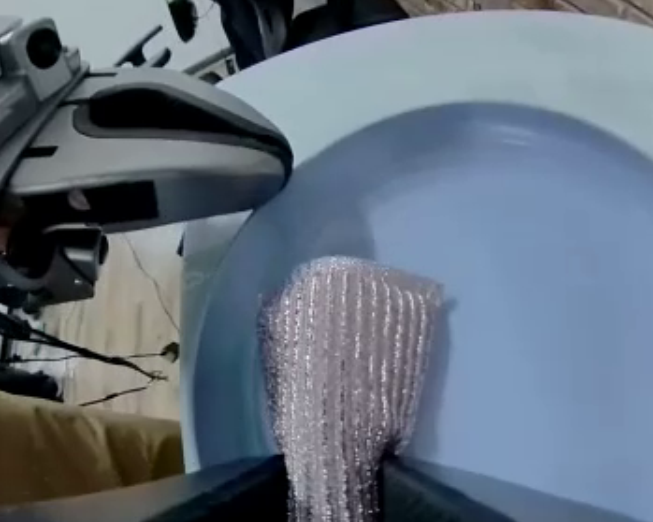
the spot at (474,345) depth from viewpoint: 10.9 centimeters
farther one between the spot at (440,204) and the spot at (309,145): the spot at (309,145)
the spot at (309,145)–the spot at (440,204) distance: 10.4 centimeters
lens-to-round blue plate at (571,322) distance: 9.8 centimeters
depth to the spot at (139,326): 117.5 centimeters
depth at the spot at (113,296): 133.1 centimeters
